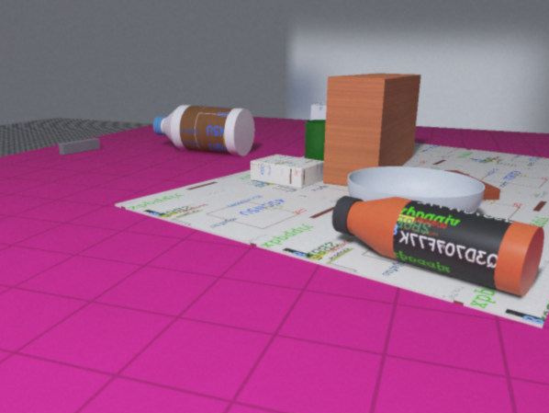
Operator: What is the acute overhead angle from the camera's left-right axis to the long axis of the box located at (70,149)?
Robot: 60 deg.
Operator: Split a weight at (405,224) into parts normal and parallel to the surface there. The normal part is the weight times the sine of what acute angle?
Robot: 28 deg.
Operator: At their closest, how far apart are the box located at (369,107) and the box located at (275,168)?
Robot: 0.005m.
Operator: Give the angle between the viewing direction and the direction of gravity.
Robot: 74 deg.
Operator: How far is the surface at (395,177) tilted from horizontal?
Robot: 79 deg.
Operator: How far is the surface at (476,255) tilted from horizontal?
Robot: 82 deg.
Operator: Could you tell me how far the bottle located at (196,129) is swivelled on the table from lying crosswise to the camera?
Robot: 24 deg.
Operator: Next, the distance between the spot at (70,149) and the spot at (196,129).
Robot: 0.191m.
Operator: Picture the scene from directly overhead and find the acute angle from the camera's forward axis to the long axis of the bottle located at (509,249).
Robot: 48 deg.
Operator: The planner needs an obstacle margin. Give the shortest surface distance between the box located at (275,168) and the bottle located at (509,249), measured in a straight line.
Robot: 0.161m.
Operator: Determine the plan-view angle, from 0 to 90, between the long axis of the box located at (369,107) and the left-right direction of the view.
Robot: 65 deg.
